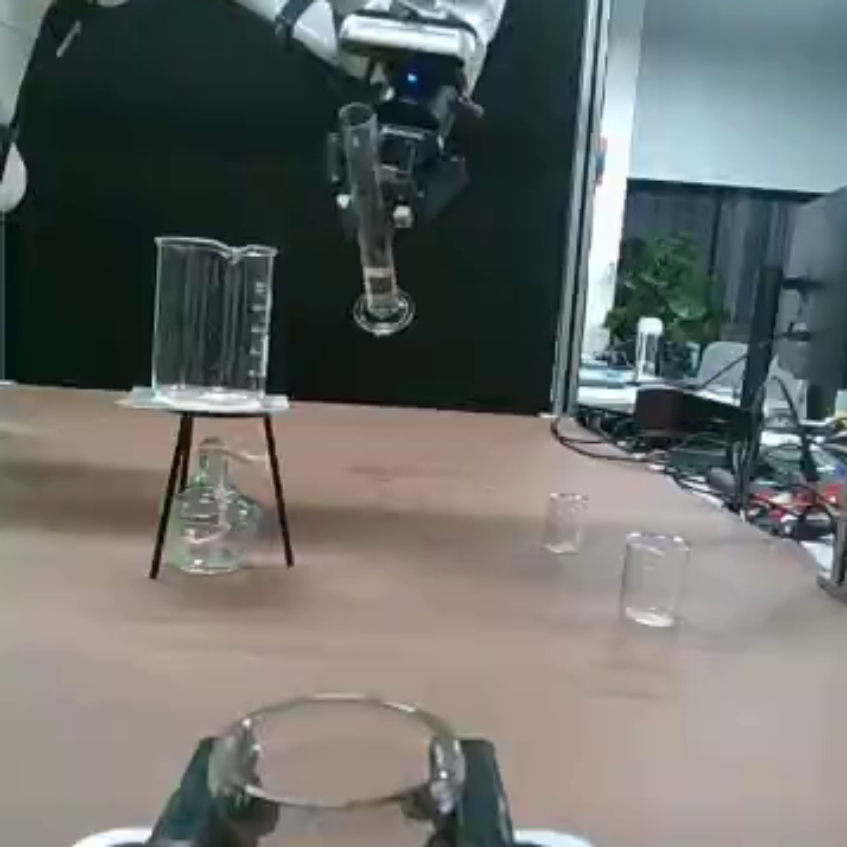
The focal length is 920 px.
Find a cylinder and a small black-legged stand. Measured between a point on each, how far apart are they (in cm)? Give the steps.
Cylinder: pixel (212, 338), depth ≈ 69.5 cm
Small black-legged stand: pixel (186, 418), depth ≈ 66.8 cm
Gap across the image ≈ 6.4 cm
Depth gap = 69.5 − 66.8 = 2.7 cm
Total distance = √(gap across the image² + depth gap²) = √(6.4² + 2.7²) = 6.9 cm
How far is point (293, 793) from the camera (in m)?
0.151
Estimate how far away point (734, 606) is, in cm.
72.0
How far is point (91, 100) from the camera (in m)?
1.746
